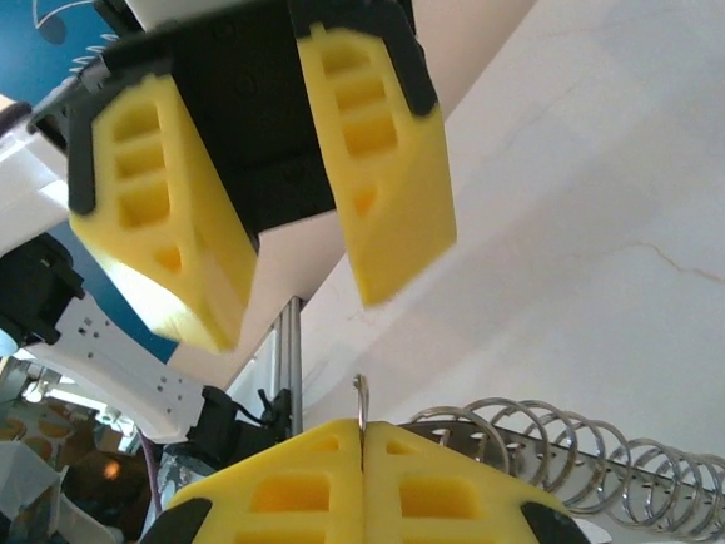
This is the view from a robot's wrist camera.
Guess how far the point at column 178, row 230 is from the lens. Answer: The camera is 95 mm from the point at column 178, row 230.
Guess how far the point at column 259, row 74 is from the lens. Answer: The camera is 138 mm from the point at column 259, row 74.
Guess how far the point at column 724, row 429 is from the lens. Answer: The camera is 234 mm from the point at column 724, row 429.
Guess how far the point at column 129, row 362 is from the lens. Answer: The camera is 481 mm from the point at column 129, row 362.
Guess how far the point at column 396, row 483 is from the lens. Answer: The camera is 69 mm from the point at column 396, row 483.
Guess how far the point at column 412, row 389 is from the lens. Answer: The camera is 457 mm from the point at column 412, row 389.
